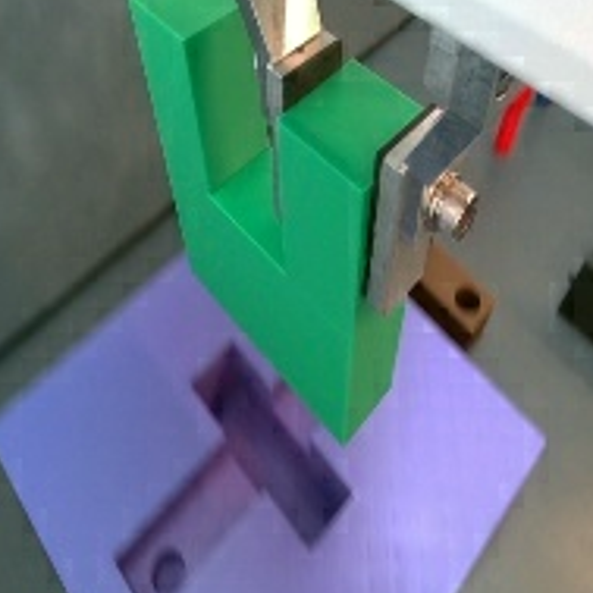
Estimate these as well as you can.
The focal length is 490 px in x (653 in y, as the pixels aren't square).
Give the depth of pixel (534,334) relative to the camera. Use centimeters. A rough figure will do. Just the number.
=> 37
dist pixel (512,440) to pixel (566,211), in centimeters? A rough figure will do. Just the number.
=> 23
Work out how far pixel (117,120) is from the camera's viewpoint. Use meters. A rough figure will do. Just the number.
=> 0.40
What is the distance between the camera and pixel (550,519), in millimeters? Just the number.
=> 305
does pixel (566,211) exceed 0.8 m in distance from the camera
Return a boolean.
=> False
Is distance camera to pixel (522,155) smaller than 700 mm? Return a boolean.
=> True
